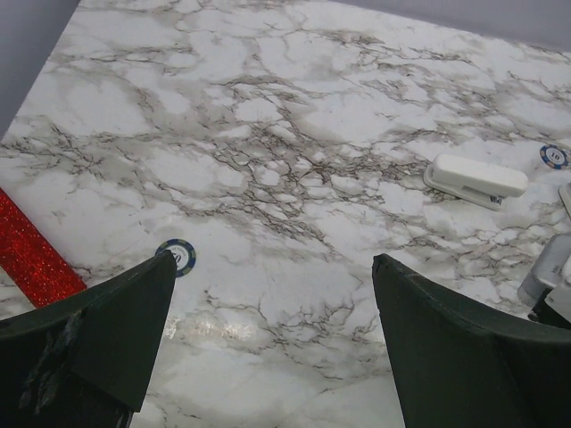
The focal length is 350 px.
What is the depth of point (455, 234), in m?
0.40
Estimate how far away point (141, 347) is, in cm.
11.4
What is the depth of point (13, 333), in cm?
6.7
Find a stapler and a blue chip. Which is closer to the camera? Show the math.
Stapler: at (483, 183), depth ≈ 39.2 cm
Blue chip: at (183, 251), depth ≈ 35.0 cm
Compare the depths: 35.0 < 39.2
Closer: blue chip
